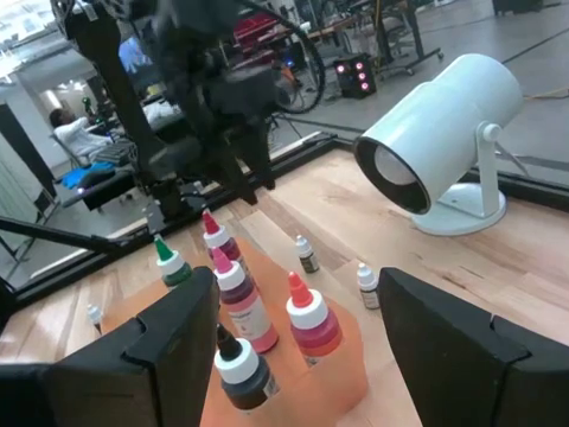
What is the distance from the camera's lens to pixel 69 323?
58.1 cm

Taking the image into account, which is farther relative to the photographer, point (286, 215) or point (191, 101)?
point (286, 215)

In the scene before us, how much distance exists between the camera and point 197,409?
0.269 feet

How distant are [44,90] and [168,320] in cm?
504.2

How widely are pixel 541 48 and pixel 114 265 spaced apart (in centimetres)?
414.4

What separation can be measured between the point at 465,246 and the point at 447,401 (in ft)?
1.252

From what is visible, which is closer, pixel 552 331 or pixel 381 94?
pixel 552 331

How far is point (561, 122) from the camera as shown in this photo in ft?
7.734

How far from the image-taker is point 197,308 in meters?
0.079

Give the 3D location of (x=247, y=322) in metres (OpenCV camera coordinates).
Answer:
(-0.036, 0.104, 0.365)

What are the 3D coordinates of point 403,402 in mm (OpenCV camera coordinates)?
(89, 142, 291)

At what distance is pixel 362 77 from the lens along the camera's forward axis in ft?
13.386

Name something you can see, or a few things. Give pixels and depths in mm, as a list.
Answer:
- stand (324, 387): 274 mm

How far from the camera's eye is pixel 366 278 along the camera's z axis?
37.4cm

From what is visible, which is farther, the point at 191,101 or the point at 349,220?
the point at 349,220

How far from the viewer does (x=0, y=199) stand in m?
3.718

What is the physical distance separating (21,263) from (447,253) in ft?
11.926

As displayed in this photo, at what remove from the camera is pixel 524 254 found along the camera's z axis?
382 mm
